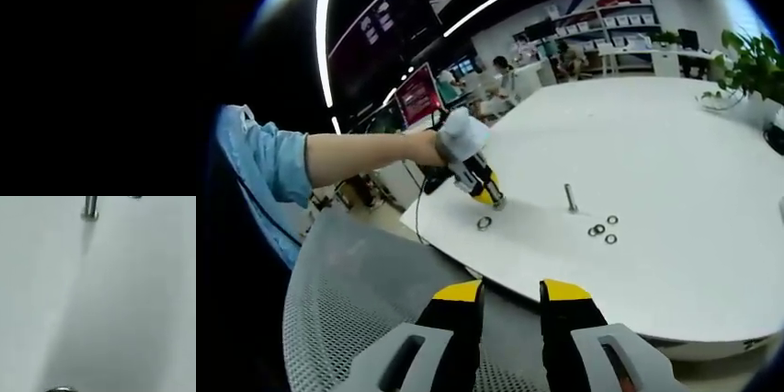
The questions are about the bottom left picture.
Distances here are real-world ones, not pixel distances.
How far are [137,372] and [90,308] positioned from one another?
6.4cm

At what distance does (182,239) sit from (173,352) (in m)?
0.115

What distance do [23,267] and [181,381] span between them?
16.9cm

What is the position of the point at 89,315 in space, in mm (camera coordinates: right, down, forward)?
(-7, 17, 158)

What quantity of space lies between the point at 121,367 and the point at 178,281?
3.71 inches

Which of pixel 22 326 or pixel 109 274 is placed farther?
pixel 109 274

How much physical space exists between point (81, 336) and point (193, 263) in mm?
134

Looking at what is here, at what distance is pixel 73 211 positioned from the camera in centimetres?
18.8

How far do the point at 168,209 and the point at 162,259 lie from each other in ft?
0.233

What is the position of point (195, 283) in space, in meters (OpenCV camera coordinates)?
(0.096, -0.013, 0.181)

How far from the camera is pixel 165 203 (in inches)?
8.21

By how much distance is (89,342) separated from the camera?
0.152 meters

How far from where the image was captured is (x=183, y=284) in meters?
0.178

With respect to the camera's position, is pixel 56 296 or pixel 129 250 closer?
pixel 56 296

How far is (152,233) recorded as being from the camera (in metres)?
0.191

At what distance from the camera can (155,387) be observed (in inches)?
5.83

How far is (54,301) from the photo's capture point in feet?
0.520

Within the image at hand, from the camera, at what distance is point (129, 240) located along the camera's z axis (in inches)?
7.26

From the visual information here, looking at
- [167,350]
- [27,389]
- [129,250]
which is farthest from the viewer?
[129,250]

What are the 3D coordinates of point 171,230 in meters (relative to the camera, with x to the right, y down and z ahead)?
(0.079, -0.068, 0.196)

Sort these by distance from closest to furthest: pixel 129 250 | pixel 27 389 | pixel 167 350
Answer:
pixel 27 389 → pixel 167 350 → pixel 129 250

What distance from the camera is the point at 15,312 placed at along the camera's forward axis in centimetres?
15.2

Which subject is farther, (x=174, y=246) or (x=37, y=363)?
(x=174, y=246)
